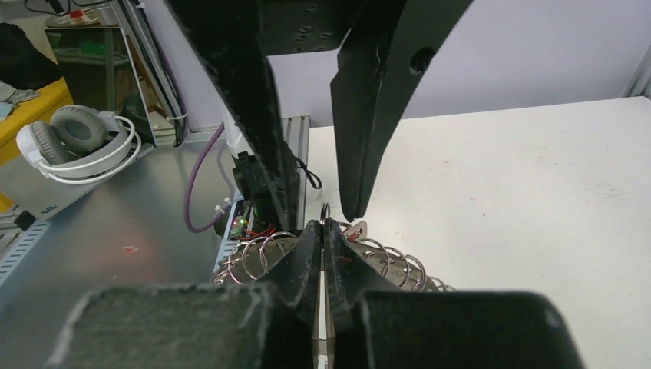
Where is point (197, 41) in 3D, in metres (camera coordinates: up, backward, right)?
(0.034, -0.078, -0.030)

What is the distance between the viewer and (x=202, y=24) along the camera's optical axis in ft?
0.25

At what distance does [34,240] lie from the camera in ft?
1.83

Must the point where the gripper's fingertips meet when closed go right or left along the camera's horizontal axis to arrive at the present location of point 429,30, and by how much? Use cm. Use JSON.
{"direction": "right", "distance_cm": 2.9}

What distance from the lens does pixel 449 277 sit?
0.42 m

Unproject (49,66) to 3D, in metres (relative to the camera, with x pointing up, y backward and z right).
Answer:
(0.858, -2.334, -1.968)

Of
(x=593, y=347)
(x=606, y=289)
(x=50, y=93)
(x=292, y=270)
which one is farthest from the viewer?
(x=50, y=93)

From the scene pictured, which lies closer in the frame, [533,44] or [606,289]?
[606,289]

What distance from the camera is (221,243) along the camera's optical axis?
0.51 meters

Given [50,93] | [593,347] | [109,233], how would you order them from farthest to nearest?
[50,93] → [109,233] → [593,347]

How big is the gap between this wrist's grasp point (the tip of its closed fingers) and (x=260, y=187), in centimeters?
30.0

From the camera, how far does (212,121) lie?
30.21 inches

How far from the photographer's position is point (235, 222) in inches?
21.31

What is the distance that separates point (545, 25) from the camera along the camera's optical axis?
2.106ft

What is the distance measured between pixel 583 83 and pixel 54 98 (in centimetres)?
279.6

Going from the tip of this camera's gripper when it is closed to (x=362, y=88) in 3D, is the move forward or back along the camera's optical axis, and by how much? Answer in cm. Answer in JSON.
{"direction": "back", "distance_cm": 3.5}

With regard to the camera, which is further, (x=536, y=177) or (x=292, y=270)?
(x=536, y=177)

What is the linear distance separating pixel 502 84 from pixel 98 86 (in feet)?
2.95

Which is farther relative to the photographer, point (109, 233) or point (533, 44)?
point (533, 44)

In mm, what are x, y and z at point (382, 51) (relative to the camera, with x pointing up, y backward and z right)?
(40, -97, 17)

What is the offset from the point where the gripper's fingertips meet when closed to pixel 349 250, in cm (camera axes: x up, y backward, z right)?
(-0.2, 4.4, 0.9)

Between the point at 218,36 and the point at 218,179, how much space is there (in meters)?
0.58

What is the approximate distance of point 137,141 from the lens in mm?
696

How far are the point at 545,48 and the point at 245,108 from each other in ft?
2.60

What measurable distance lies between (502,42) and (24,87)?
115.09 inches

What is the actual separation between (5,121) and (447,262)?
2591mm

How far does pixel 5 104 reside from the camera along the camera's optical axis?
208.1 cm
